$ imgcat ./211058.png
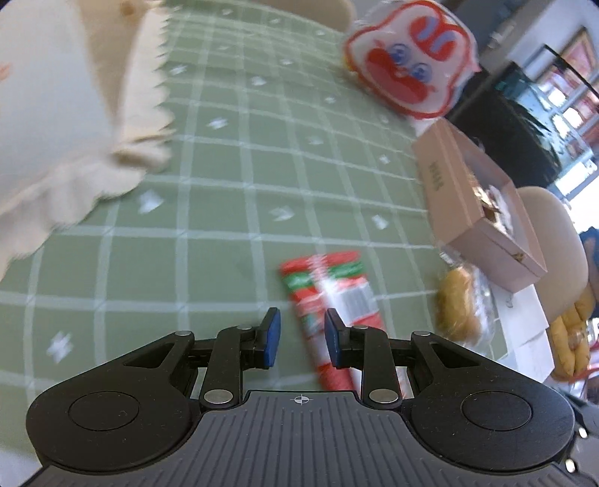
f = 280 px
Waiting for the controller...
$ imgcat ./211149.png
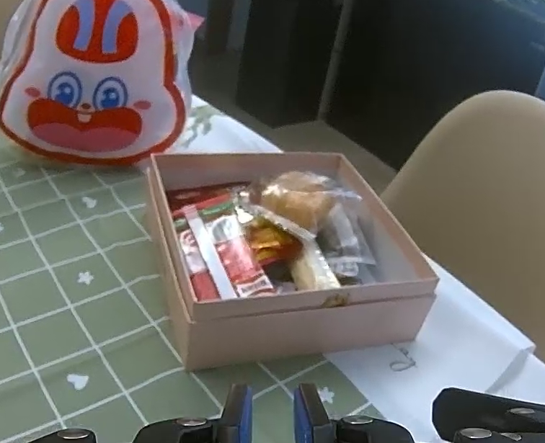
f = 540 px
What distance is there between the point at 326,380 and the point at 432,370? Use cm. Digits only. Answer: 9.5
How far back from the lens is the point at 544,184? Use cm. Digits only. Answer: 72.3
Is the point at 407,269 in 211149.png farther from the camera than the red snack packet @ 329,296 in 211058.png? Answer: yes
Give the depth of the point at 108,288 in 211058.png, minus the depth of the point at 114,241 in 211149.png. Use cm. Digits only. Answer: -34.8
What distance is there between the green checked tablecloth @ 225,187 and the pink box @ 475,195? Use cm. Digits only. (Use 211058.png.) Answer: 24.2
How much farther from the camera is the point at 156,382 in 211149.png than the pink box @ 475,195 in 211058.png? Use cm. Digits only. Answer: 11.8
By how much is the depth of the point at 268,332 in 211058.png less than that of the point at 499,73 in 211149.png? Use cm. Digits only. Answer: 181.3
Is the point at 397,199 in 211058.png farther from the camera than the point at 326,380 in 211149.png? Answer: no
